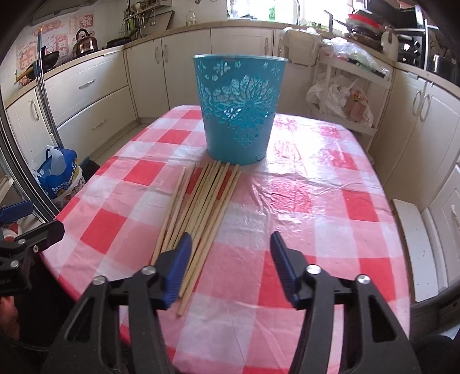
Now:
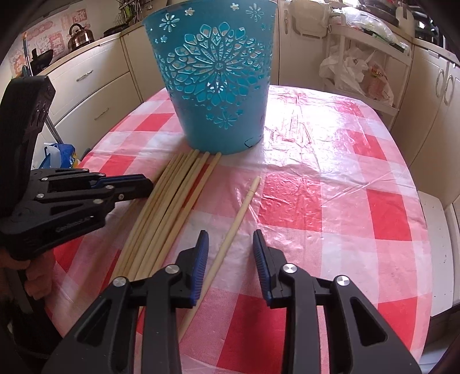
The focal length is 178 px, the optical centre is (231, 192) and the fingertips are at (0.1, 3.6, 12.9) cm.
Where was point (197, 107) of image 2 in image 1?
[229, 129]
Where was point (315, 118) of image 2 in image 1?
[303, 141]
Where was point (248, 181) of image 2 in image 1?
[260, 183]
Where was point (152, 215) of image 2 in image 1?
[193, 204]
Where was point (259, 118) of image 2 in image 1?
[267, 140]
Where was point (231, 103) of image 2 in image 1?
[251, 129]
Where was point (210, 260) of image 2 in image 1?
[242, 231]
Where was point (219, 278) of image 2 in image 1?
[250, 242]
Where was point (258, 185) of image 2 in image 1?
[267, 185]
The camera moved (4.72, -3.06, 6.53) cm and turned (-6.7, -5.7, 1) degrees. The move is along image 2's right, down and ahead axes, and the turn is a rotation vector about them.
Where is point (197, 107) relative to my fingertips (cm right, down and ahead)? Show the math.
Same point in image 1: (229, 129)
Lens distortion: small
Corrected for the turn = (229, 129) rotated by (6.7, 5.7, -1) degrees = (246, 104)
Shift in x = 246 - 197 = 49 px
Pixels from centre = 246 - 231 = 15 px
Depth = (focal length * move right - pixels from centre * move ahead) / shift = (178 * 4.72 - 15 * 6.53) / 49 = (840.16 - 97.95) / 49 = 742.21 / 49 = 15.1 cm
Right of the camera ≈ -3.1 cm
Down from the camera ≈ -8.1 cm
Offset = (right, down, depth) - fingertips = (-3.1, -8.1, 15.1) - (0.1, 3.6, 12.9) = (-3.2, -11.7, 2.2) cm
Is that point where the fingertips would close? no
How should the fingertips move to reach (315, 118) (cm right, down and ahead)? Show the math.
Same point in image 1: (303, 141)
Lens distortion: too large to triangulate
Depth by eye ≈ 22.8 cm
Right of the camera ≈ 12.7 cm
Down from the camera ≈ -11.1 cm
Offset = (right, down, depth) - fingertips = (12.7, -11.1, 22.8) - (0.1, 3.6, 12.9) = (12.6, -14.7, 9.9) cm
Is that point where the fingertips would close? no
